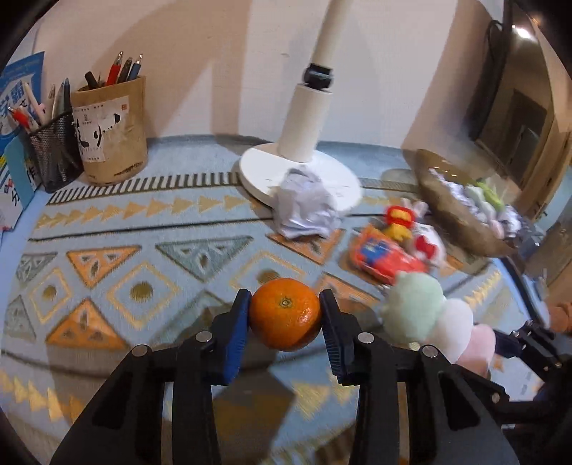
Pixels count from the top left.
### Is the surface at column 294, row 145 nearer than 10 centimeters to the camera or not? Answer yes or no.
No.

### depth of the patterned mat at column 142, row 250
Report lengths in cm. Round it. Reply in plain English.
Relative to the camera, the patterned mat at column 142, row 250 sits at a depth of 16 centimeters.

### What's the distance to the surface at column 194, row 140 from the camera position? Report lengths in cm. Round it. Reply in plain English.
Along the camera's viewing axis, the surface at column 194, row 140 is 28 centimeters out.

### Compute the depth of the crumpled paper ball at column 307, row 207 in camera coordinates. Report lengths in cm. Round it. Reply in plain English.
The crumpled paper ball at column 307, row 207 lies at roughly 19 centimeters from the camera.

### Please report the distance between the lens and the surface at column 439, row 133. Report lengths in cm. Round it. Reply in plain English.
Relative to the camera, the surface at column 439, row 133 sits at a depth of 39 centimeters.

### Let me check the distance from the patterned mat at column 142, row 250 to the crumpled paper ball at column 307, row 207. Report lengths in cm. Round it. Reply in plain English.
The estimated distance from the crumpled paper ball at column 307, row 207 to the patterned mat at column 142, row 250 is 15 centimeters.

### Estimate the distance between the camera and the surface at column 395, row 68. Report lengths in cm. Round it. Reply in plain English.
From the lens, the surface at column 395, row 68 is about 26 centimeters away.

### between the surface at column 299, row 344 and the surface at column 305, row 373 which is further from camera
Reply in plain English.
Of the pair the surface at column 299, row 344 and the surface at column 305, row 373, the one farther out is the surface at column 305, row 373.

